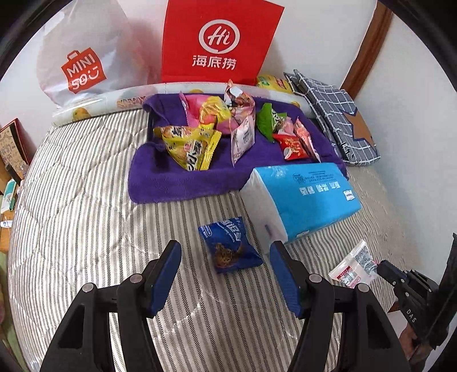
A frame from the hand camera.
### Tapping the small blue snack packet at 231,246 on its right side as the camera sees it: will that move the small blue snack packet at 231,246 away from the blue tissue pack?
Yes.

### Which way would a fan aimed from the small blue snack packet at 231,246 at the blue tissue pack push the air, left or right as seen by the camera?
Right.

